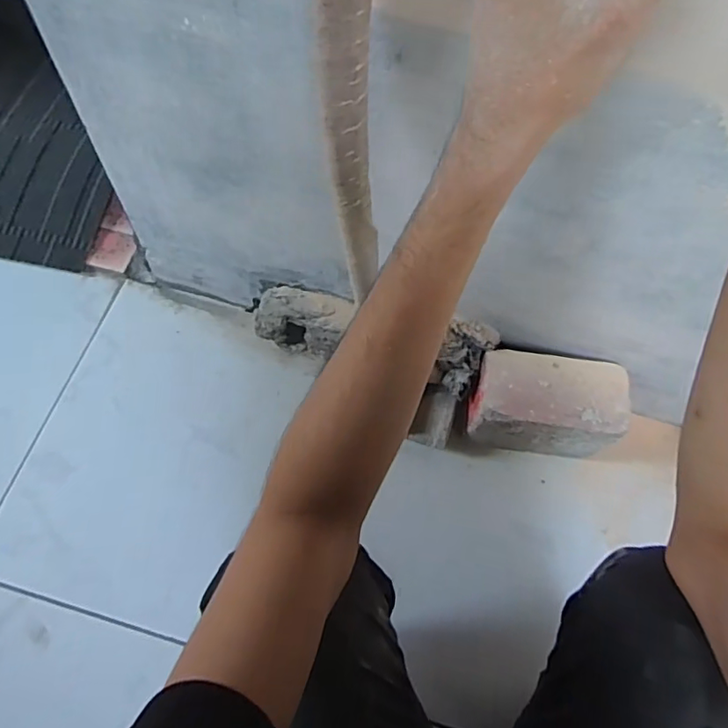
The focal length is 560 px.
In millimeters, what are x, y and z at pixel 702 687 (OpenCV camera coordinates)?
(237, 226, 393)

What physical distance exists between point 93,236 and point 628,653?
0.950 meters

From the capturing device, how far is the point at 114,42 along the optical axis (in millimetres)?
552

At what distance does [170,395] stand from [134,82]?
442 millimetres

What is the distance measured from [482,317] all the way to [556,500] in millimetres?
304

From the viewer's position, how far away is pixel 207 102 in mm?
583

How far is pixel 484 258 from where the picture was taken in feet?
2.489

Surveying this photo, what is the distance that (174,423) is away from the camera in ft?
2.790

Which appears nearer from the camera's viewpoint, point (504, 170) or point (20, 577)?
point (504, 170)

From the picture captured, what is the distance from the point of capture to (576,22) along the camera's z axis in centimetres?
21.1

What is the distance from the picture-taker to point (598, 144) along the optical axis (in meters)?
0.510

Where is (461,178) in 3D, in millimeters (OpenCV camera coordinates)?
(45, -85, 259)

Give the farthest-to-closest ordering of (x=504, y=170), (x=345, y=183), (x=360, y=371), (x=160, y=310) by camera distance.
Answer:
(x=160, y=310), (x=345, y=183), (x=360, y=371), (x=504, y=170)

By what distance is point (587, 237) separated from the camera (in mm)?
595

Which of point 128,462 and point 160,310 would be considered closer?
point 128,462

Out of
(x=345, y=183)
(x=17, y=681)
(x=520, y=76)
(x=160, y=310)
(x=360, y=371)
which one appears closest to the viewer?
(x=520, y=76)

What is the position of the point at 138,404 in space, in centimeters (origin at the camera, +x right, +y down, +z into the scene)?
(-34.3, 6.1, 85.4)

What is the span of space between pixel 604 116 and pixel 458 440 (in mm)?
507

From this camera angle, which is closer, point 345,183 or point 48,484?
point 345,183

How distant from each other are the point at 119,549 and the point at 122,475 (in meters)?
0.103

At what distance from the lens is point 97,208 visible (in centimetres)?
96.3

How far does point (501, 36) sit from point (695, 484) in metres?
0.315

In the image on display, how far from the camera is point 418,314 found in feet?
0.995
